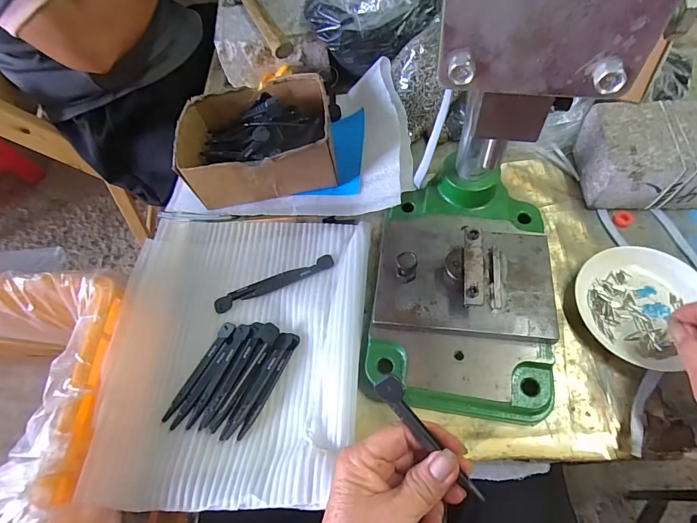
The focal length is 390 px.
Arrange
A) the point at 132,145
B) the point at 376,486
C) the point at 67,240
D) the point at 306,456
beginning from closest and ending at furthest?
1. the point at 376,486
2. the point at 306,456
3. the point at 132,145
4. the point at 67,240

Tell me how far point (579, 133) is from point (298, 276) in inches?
13.92

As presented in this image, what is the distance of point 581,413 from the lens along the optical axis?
0.319 m

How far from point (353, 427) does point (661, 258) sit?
32.8cm

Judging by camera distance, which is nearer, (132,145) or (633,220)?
(633,220)

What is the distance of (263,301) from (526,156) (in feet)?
1.129

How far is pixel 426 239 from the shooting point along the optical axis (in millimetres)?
365

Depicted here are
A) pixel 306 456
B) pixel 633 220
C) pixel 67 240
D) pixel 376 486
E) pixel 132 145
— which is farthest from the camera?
pixel 67 240

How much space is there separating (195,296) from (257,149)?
6.58 inches

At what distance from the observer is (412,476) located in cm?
23.3

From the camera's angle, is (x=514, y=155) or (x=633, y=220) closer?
(x=633, y=220)

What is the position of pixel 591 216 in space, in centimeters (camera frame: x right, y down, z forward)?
(26.4, -4.9, 41.2)

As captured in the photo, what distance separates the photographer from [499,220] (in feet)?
1.244

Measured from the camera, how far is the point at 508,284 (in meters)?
0.330

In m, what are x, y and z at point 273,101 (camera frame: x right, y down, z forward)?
(-0.085, -0.183, 0.455)

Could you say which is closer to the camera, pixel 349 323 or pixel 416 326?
pixel 416 326

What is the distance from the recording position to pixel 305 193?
0.450 metres

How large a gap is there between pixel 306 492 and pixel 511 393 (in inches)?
6.78

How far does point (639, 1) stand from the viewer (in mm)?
124

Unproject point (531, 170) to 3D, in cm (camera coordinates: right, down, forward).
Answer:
(21.1, -10.5, 44.1)

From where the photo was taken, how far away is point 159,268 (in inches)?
16.26

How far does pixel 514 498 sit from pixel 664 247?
29.1 cm

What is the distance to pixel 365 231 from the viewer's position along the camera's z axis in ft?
1.360
